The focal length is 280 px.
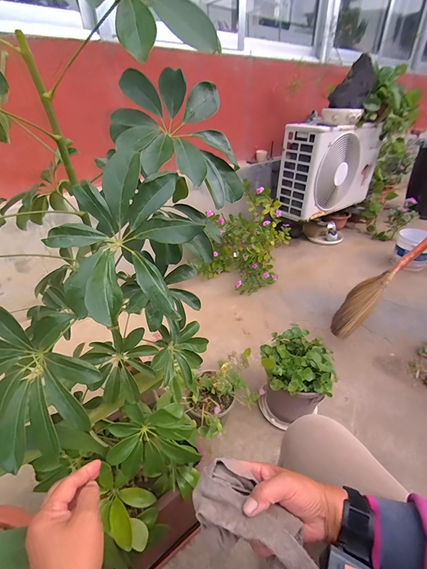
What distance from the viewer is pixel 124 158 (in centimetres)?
27.4

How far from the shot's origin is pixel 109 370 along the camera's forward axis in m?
0.386

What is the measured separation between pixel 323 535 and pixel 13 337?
426 millimetres

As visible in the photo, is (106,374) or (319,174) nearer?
(106,374)

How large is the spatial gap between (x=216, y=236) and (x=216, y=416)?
0.551 m

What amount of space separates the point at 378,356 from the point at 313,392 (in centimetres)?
52.7

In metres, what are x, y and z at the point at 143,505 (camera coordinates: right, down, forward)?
(-0.112, 0.355, 0.454)

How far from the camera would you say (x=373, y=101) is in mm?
1551

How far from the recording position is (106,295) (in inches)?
9.67

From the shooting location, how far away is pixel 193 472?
1.749ft

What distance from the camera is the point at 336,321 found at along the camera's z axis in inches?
44.61

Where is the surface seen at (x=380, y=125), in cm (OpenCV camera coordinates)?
(102.1, -97.1, 173.1)

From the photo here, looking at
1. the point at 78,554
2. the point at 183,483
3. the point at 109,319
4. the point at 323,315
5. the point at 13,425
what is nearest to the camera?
the point at 109,319

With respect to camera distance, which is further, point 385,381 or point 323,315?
point 323,315

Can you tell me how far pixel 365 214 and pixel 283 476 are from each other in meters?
2.076

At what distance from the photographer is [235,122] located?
1726 mm

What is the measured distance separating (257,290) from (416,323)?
756 mm

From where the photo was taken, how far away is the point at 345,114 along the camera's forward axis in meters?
1.490

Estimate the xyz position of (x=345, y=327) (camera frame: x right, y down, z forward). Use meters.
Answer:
(0.489, 0.161, 1.048)

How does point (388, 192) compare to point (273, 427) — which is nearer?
point (273, 427)

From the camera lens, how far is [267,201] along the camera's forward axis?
148.0cm

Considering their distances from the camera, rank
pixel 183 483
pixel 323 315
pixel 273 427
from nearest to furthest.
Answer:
pixel 183 483 < pixel 273 427 < pixel 323 315

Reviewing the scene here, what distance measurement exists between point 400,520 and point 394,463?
660 mm
